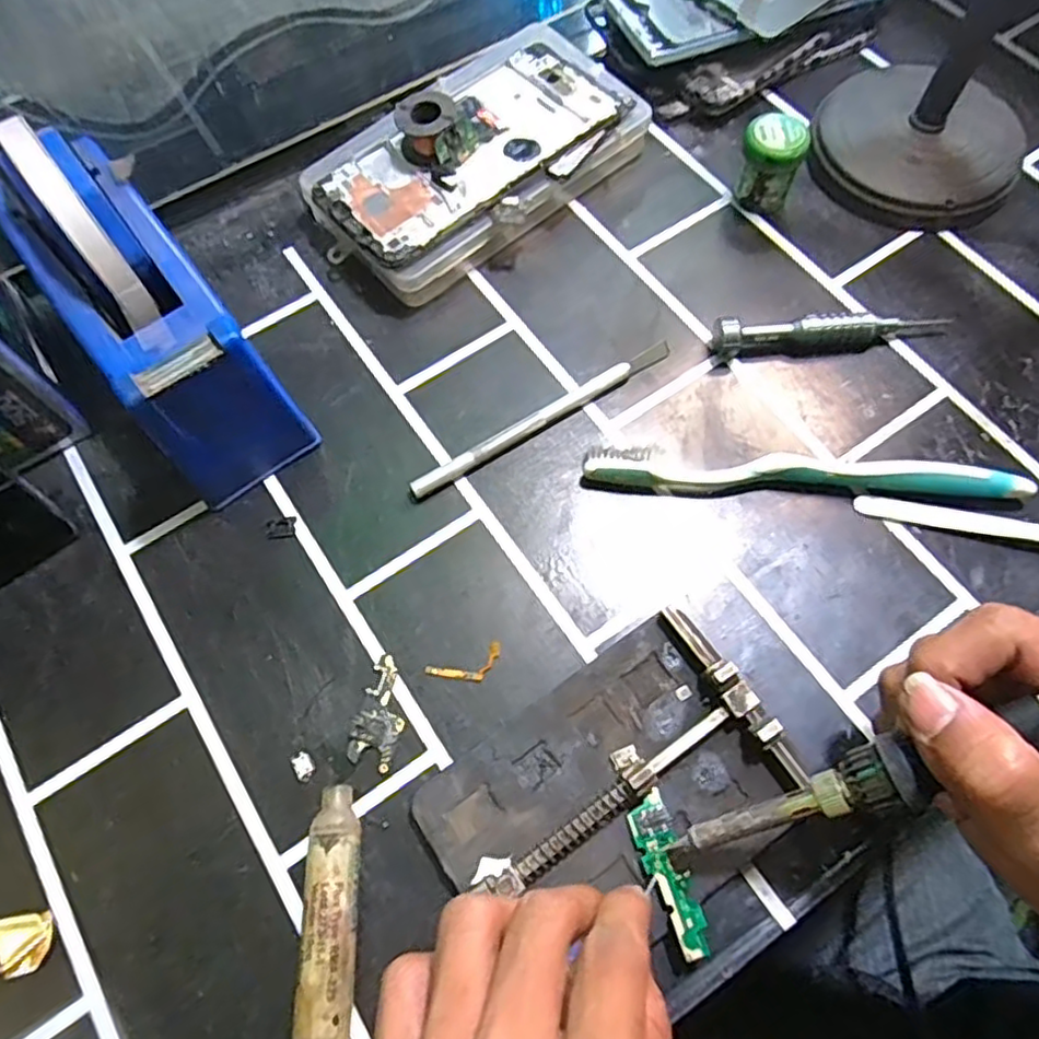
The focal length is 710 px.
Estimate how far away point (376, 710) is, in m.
0.279
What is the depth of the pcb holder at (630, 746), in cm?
25.8
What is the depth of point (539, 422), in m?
0.326
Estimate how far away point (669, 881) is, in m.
0.247
